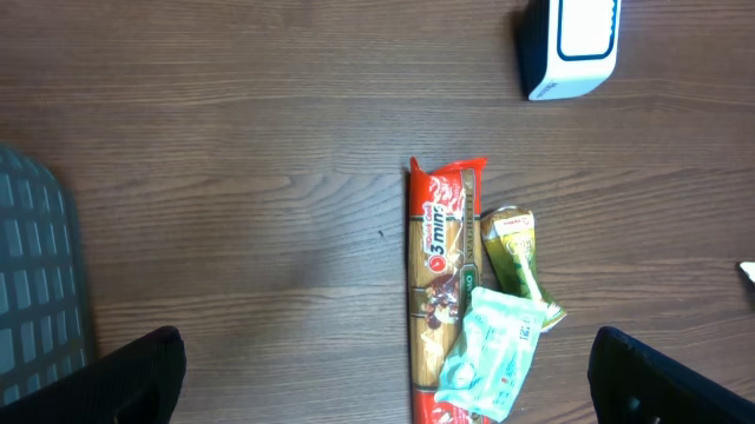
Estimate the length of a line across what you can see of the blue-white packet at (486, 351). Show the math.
Actual size ≈ 7.5 cm
Opposite edges: (456, 341), (529, 366)
Apparent size = √((529 − 456)² + (366 − 341)²) = 77 px
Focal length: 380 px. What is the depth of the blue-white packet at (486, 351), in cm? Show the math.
Distance = focal length × actual size / apparent size = 380 × 7.5 / 77 = 37.0 cm
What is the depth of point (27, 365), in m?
0.262
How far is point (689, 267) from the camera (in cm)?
50.4
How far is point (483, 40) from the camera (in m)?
0.477
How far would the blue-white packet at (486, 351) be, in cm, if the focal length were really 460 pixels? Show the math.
Distance = focal length × actual size / apparent size = 460 × 7.5 / 77 = 44.8 cm
